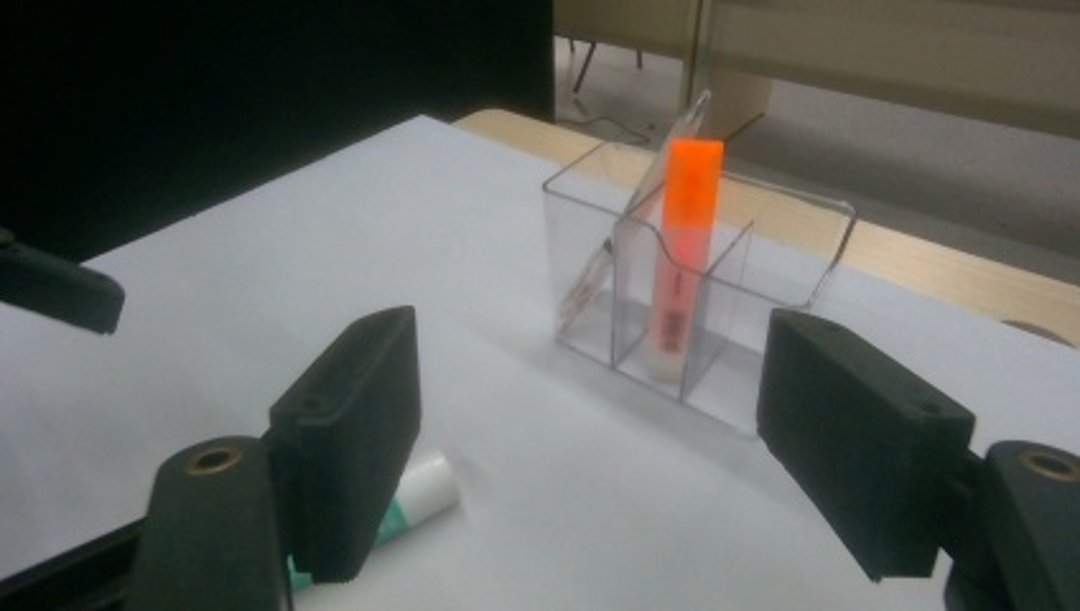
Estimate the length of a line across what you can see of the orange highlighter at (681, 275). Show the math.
Physical size ~ 11.6 cm
Opposite edges: (669, 381), (697, 141)
Size in pixels = sqrt((697 - 669)**2 + (381 - 141)**2) = 242 px
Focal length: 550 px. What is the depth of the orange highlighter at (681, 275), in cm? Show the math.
Depth = focal length * physical size / size in pixels = 550 * 11.6 / 242 = 26.4 cm
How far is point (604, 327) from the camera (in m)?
0.290
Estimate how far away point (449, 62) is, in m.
1.335
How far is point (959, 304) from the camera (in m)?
0.361
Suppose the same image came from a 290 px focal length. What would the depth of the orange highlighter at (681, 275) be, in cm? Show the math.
Depth = focal length * physical size / size in pixels = 290 * 11.6 / 242 = 13.9 cm
